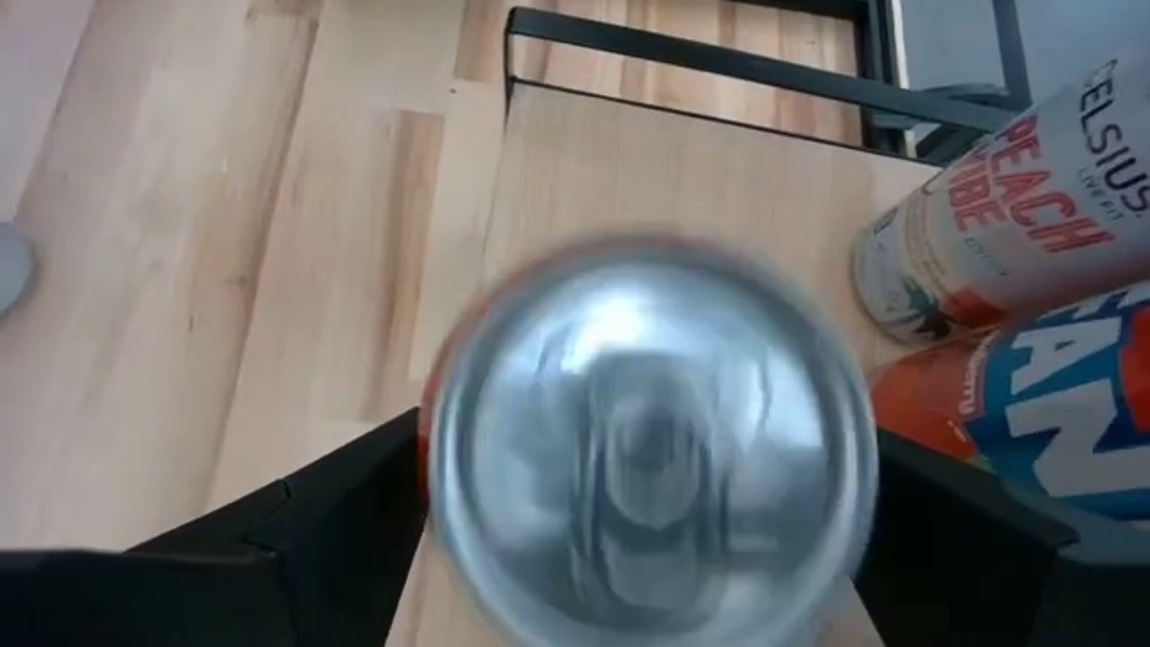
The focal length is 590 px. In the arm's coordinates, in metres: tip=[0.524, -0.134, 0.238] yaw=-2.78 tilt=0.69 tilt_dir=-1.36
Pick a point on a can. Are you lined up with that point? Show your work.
Can: at (649, 423)
Where the gripper would land, going straight down: (627, 427)
Offset right in the image ≈ -0.004 m
Offset up in the image ≈ -0.005 m
Image right, in the arm's axes = (cos(yaw), sin(yaw)) = (cos(-2.78), sin(-2.78)) = (-0.935, -0.354)
Image up, in the arm's axes = (-sin(yaw), cos(yaw)) = (0.354, -0.935)
Move = offset right · image right + offset up · image up = -0.004 · (-0.935, -0.354) + (-0.005) · (0.354, -0.935) = (0.002, 0.006) m
New position = tip + move = (0.524, -0.134) + (0.002, 0.006) = (0.526, -0.128) m
Length of the move = √(0.002² + 0.006²) = 0.006 m
Lined up (within 0.02 m)? 0.006 < 0.02, so yes
